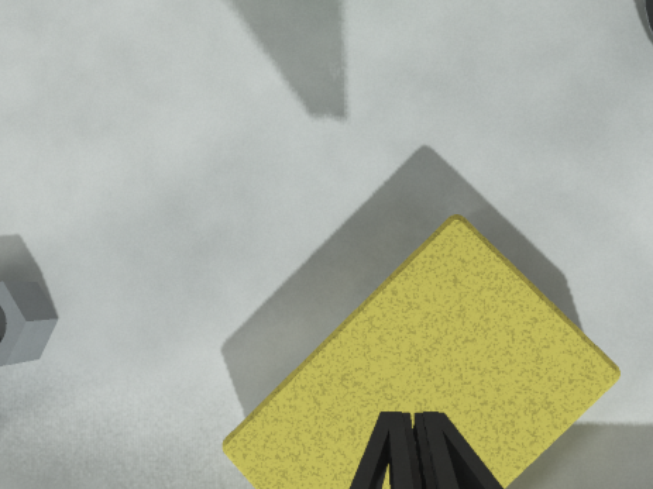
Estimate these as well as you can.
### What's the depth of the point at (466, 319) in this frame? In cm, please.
15.3 centimetres.

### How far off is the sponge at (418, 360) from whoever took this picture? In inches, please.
6.1 inches.

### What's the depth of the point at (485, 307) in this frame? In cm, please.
15.2 centimetres.

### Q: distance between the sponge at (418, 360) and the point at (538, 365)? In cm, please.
3.7 centimetres.

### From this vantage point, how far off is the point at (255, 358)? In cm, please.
19.4 centimetres.

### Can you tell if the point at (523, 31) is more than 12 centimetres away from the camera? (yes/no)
Yes.

